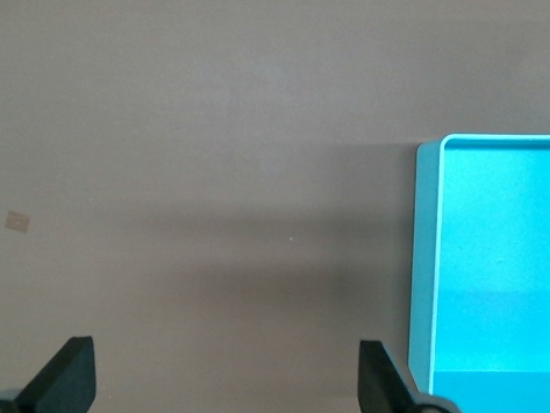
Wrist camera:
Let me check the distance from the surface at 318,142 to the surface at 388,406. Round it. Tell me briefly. Around 18 in, point to point.
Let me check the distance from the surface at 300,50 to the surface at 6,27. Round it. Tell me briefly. Around 14 in, point to point.
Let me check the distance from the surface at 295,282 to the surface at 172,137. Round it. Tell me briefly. Around 10 in, point to point.
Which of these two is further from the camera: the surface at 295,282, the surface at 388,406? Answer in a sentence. I think the surface at 295,282.
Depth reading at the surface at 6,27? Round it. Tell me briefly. About 21 in from the camera.
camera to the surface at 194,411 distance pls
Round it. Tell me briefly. 24 in, roughly.
